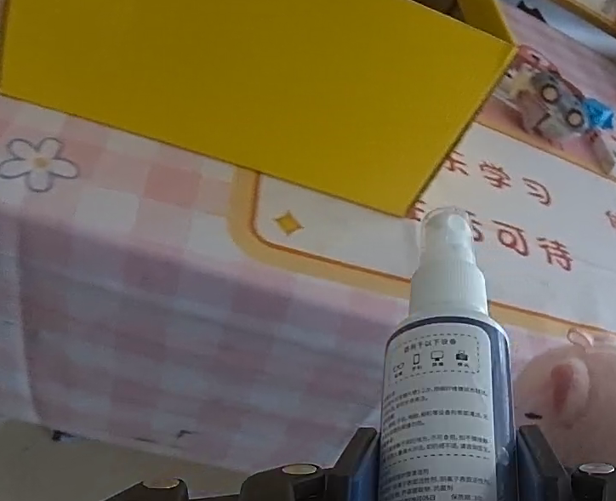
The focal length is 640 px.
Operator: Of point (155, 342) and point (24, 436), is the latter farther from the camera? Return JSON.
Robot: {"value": true}
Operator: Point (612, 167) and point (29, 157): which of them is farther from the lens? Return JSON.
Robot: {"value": "point (612, 167)"}
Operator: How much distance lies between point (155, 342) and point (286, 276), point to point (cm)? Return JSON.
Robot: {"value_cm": 7.6}
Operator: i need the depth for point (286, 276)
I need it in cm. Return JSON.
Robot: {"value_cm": 29.0}
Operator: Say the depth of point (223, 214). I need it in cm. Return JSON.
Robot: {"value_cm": 30.1}
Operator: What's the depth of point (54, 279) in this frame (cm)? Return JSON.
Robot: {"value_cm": 28.0}
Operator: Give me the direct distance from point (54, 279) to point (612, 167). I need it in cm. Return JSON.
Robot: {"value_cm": 44.7}
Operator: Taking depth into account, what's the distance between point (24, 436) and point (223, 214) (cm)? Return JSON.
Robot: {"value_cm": 82.3}
